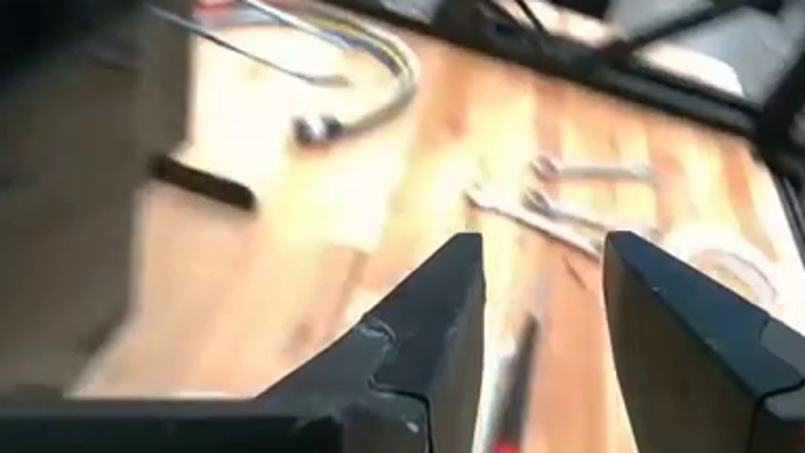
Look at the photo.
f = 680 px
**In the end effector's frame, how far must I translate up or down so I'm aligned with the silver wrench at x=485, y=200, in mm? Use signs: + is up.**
-167

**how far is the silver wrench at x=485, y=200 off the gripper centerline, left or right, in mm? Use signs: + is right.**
-14

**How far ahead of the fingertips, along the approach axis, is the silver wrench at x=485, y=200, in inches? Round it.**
16

